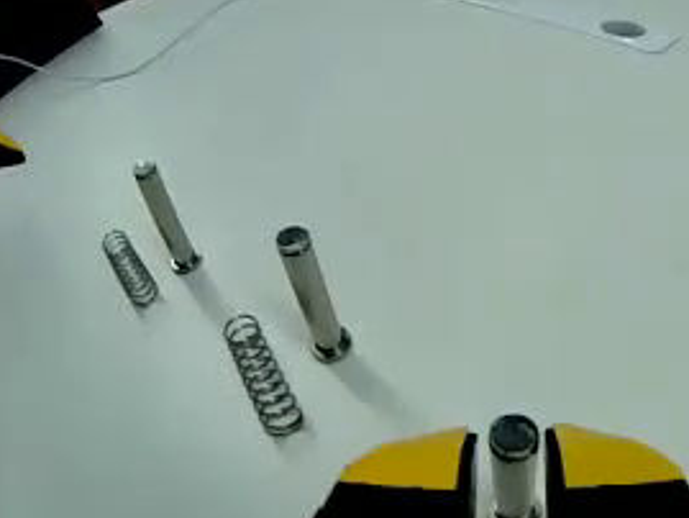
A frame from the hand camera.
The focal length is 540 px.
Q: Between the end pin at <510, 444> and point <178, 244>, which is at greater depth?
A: point <178, 244>
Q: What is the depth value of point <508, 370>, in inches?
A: 7.5
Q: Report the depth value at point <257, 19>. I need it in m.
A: 0.529
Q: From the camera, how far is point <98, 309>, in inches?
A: 10.1
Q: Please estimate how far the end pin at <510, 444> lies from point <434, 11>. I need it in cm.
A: 45.0
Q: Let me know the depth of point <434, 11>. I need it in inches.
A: 18.3
